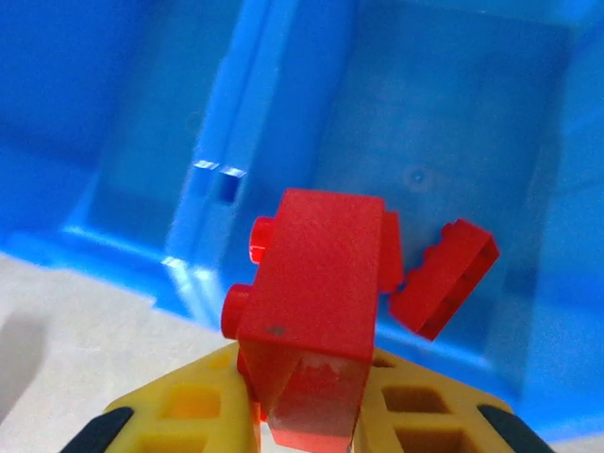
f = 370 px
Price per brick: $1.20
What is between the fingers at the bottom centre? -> A red toy brick
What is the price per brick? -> $1.20 per brick
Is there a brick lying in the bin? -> Yes, there is.
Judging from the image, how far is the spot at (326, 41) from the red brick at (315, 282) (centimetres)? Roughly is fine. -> 16 centimetres
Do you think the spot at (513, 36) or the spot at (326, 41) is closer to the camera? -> The spot at (326, 41)
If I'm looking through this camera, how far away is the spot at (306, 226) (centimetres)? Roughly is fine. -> 8 centimetres
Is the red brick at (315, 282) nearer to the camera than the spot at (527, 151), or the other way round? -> The red brick at (315, 282)
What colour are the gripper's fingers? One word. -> Yellow
